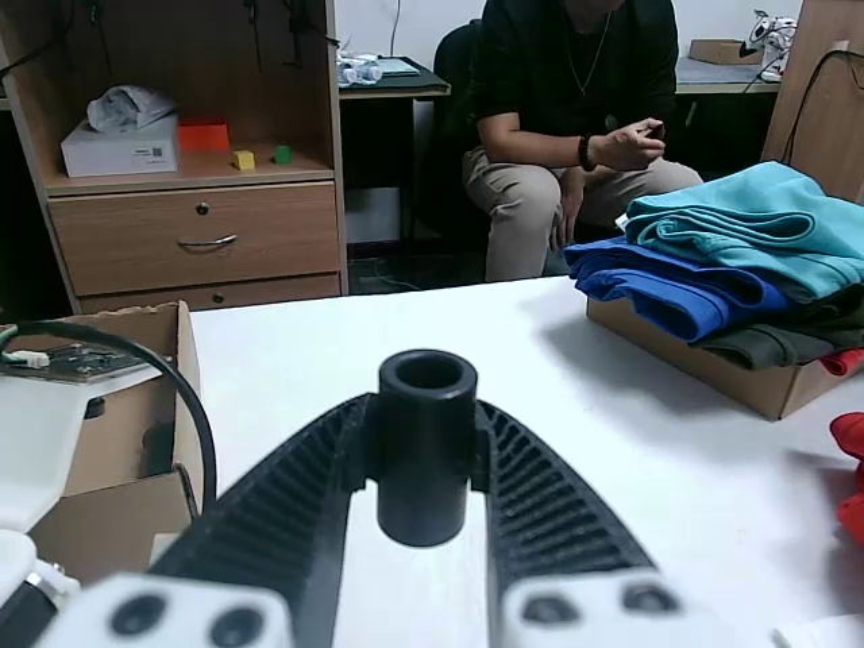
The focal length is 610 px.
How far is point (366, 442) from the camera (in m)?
0.125
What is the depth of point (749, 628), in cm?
23.6
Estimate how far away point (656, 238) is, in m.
0.372
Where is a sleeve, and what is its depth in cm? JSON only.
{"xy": [424, 452], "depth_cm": 12.1}
